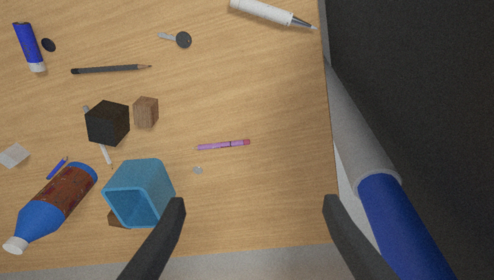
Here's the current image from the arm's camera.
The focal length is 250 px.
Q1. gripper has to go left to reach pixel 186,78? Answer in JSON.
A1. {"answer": true}

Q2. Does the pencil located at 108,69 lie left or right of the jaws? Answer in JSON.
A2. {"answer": "left"}

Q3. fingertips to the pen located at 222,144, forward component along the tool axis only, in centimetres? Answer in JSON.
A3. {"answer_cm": 28.9}

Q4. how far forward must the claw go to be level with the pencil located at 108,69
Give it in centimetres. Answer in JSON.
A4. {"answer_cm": 29.0}

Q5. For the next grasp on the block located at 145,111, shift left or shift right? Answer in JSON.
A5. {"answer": "left"}

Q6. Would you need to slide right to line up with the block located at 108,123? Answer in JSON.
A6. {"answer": false}

